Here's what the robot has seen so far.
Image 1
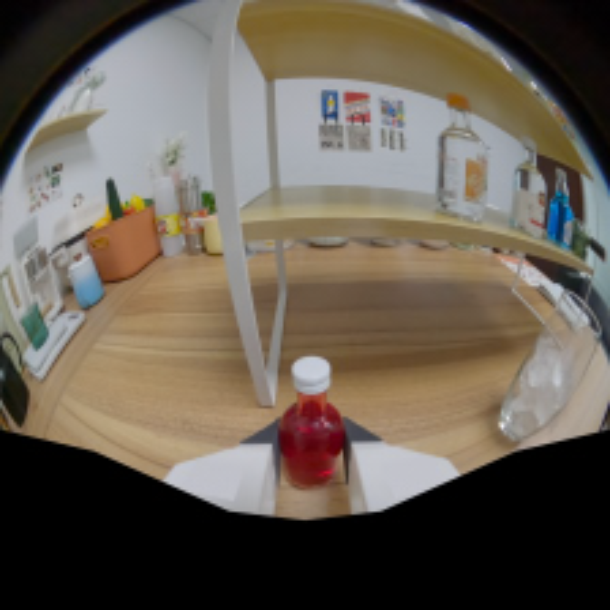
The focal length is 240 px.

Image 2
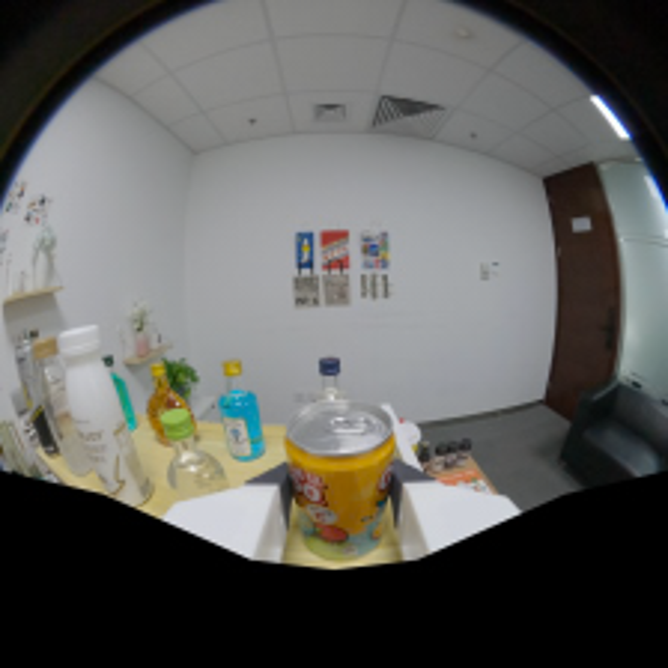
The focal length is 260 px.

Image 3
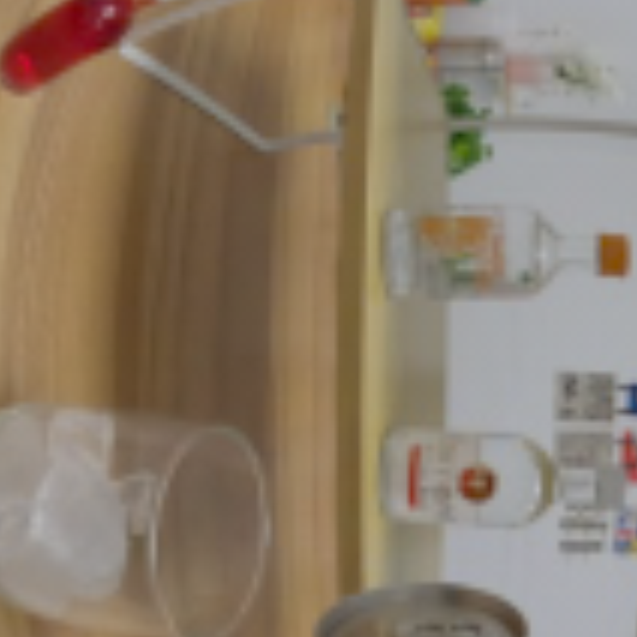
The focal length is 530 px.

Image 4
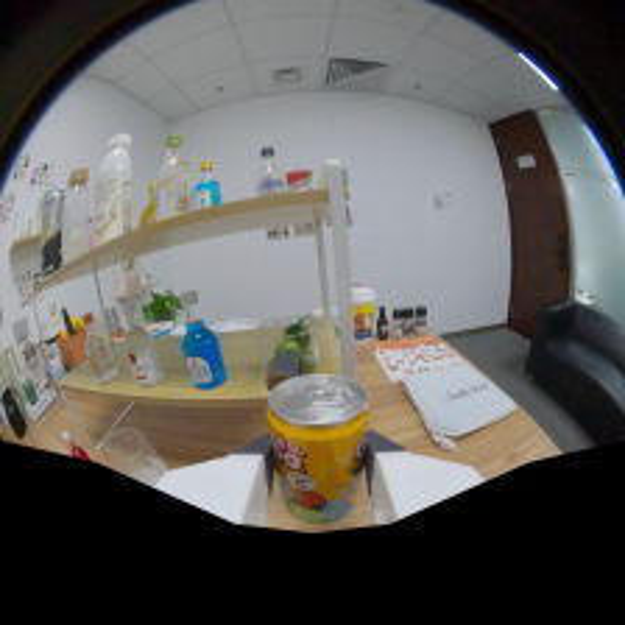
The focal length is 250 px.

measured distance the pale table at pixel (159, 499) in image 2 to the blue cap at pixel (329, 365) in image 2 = 198 millimetres
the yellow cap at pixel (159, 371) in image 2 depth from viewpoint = 222 millimetres
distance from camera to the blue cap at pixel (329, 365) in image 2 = 219 millimetres
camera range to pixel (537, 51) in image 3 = 1265 millimetres
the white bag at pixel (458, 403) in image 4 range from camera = 345 millimetres
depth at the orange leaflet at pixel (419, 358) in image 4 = 550 millimetres
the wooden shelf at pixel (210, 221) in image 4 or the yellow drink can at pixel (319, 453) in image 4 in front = the yellow drink can
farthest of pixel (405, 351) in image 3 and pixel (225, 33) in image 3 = pixel (225, 33) in image 3
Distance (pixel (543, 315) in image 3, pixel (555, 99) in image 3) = 817 millimetres
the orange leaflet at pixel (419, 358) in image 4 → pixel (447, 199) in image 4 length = 2025 millimetres
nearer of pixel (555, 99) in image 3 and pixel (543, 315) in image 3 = pixel (555, 99) in image 3
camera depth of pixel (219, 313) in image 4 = 2050 millimetres
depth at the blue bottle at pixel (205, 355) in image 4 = 216 millimetres
